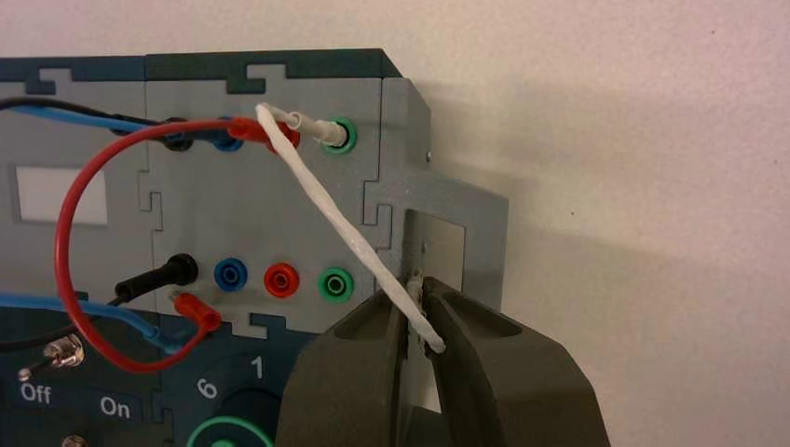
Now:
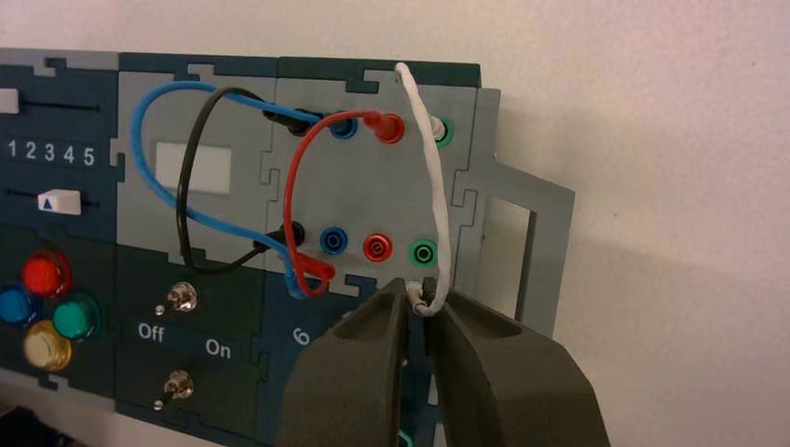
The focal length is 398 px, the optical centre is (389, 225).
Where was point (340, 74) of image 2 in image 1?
[219, 71]
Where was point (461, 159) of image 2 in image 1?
[370, 168]
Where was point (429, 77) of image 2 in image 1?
[325, 69]
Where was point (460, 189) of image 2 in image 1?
[372, 204]
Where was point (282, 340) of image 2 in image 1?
[186, 394]
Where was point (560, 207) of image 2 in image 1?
[491, 217]
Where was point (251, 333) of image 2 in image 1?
[151, 388]
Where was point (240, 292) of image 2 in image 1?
[133, 341]
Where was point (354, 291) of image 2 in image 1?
[261, 333]
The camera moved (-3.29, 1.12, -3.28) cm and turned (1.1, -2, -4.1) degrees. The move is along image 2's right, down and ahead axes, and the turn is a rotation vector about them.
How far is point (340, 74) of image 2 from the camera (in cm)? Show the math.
In image 1: (219, 71)
Lens distortion: small
Corrected for the turn = (219, 71) rotated by (-1.1, 2, 4.1) degrees = (247, 71)
Parallax in x = 247 - 340 = -93 px
Pixels from centre = 247 - 389 = -142 px
Depth = (focal length * move right - pixels from centre * move ahead) / parallax = (398 * (-3.29) - (-142) * (-3.28)) / (-93) = (-1309.42 - 465.76) / (-93) = -1775.18 / (-93) = 19.1 cm
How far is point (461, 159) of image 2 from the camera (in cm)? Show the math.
In image 1: (370, 168)
Lens distortion: small
Corrected for the turn = (370, 168) rotated by (-1.1, 2, 4.1) degrees = (388, 175)
Parallax in x = 388 - 461 = -73 px
Pixels from centre = 388 - 389 = -1 px
Depth = (focal length * move right - pixels from centre * move ahead) / parallax = (398 * (-3.29) - (-1) * (-3.28)) / (-73) = (-1309.42 - 3.28) / (-73) = -1312.7 / (-73) = 18.0 cm
